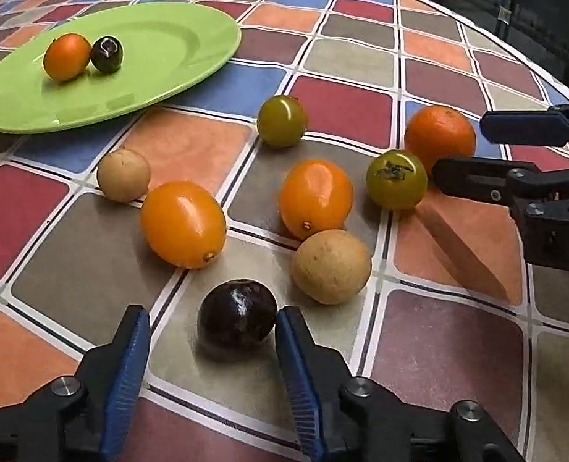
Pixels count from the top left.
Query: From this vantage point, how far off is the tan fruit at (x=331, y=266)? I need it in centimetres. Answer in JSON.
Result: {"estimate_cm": 13.1}
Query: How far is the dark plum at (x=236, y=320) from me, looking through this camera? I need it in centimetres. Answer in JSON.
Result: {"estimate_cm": 11.7}
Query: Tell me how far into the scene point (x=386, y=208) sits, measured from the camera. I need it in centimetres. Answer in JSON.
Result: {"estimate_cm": 16.8}
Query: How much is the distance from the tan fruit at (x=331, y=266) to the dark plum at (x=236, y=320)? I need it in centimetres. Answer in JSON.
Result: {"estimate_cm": 3.7}
